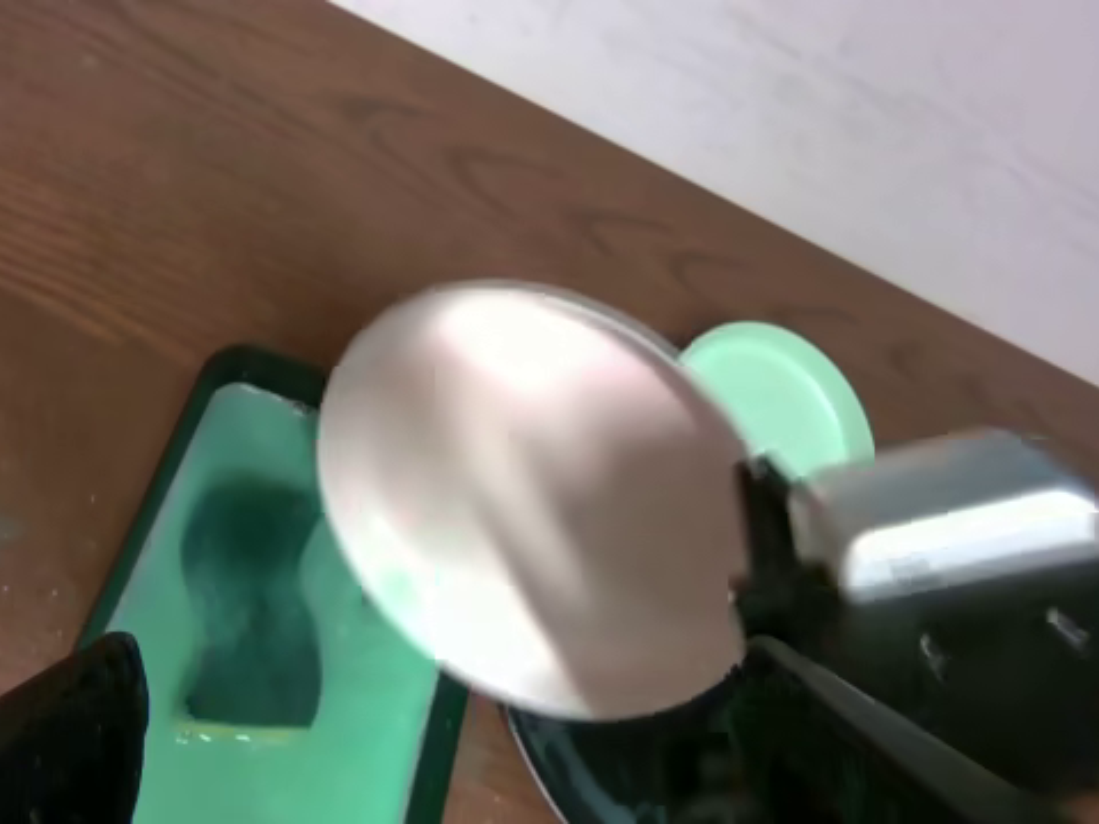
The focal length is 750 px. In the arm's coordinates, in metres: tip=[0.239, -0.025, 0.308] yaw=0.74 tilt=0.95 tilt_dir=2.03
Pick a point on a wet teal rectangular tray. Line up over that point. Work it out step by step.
Wet teal rectangular tray: pixel (356, 770)
Where the gripper would land: (202, 736)
Gap right in the image ≈ 0.076 m
Gap up in the image ≈ -0.014 m
Image right, in the arm's axes = (cos(yaw), sin(yaw)) = (cos(0.74), sin(0.74)) = (0.738, 0.674)
Image up, in the arm's axes = (-sin(yaw), cos(yaw)) = (-0.674, 0.738)
Move = gap right · image right + gap up · image up = 0.076 · (0.738, 0.674) + (-0.014) · (-0.674, 0.738) = (0.066, 0.041) m
New position = tip + move = (0.239, -0.025) + (0.066, 0.041) = (0.305, 0.016) m
Length of the move = √(0.066² + 0.041²) = 0.078 m
Lined up already (within 0.02 m)? 0.078 ≥ 0.02, so no
